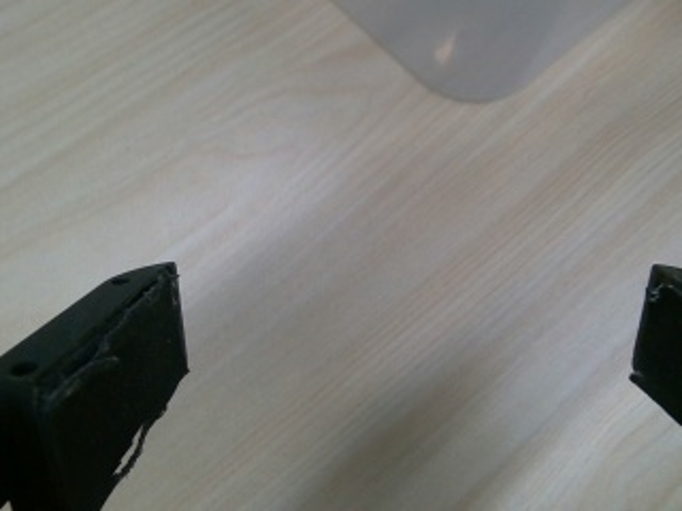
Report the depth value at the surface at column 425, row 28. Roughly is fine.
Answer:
approx. 19 cm
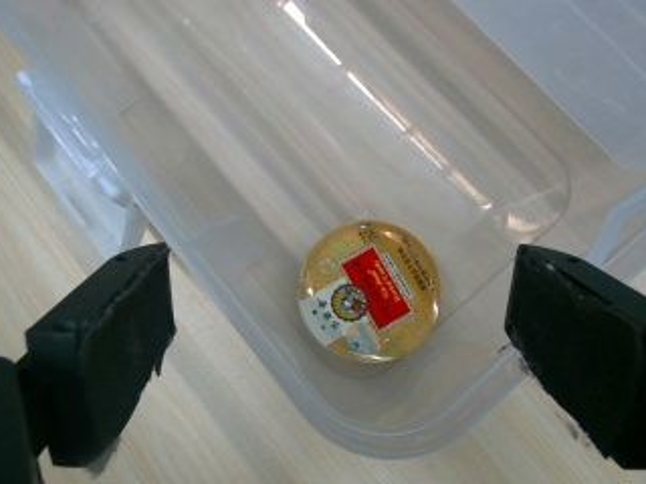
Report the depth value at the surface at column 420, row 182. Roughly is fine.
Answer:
approx. 25 cm
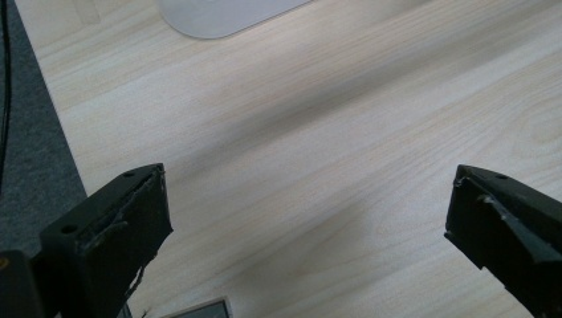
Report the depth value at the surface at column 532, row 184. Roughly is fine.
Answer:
approx. 14 cm
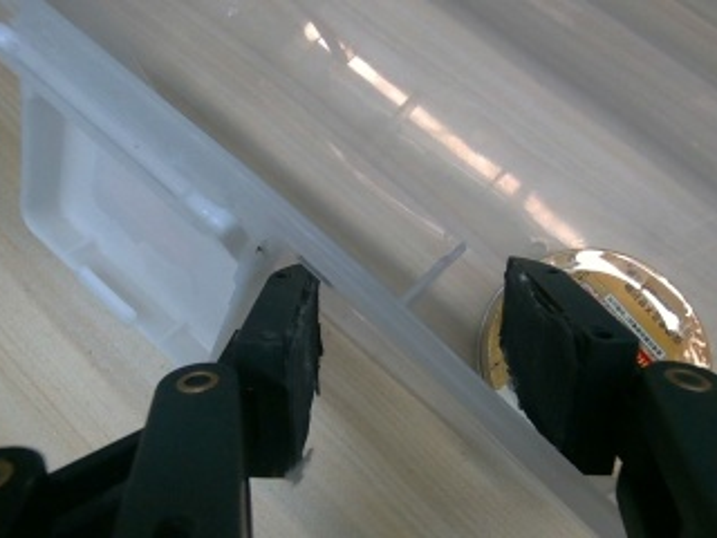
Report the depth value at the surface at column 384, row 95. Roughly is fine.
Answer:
approx. 20 cm
